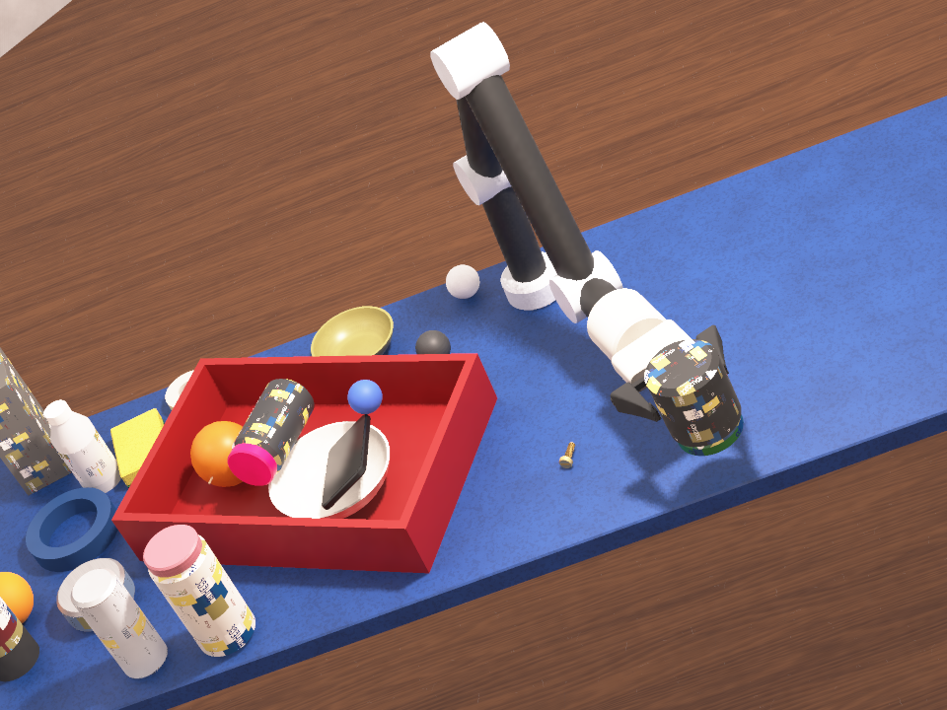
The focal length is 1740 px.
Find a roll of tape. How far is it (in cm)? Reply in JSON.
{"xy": [60, 514], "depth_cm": 212.8}
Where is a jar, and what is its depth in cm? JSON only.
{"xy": [198, 590], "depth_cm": 181.1}
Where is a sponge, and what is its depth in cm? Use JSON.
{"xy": [135, 442], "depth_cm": 216.0}
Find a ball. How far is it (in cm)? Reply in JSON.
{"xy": [463, 281], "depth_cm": 216.5}
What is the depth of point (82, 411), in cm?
356.3
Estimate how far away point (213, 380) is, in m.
2.162
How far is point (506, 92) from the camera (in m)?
1.841
